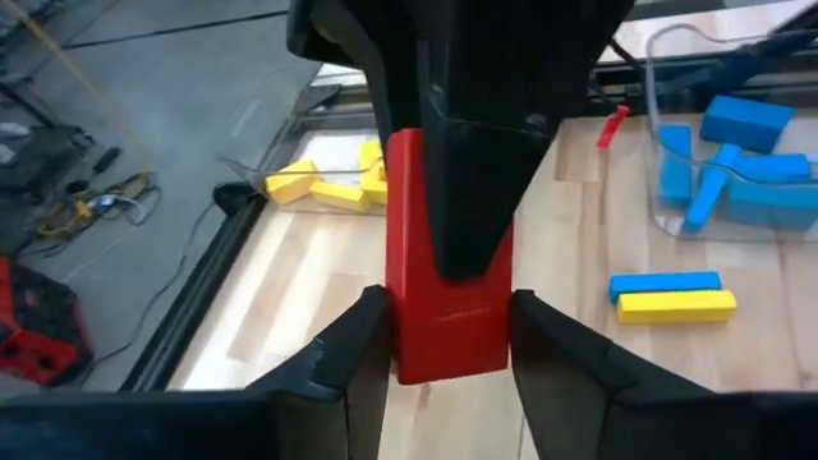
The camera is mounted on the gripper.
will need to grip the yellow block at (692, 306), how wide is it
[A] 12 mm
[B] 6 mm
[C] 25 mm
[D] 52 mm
[C]

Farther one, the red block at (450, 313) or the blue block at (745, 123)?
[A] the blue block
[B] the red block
[A]

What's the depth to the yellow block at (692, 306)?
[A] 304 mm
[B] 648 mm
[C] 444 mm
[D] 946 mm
[A]

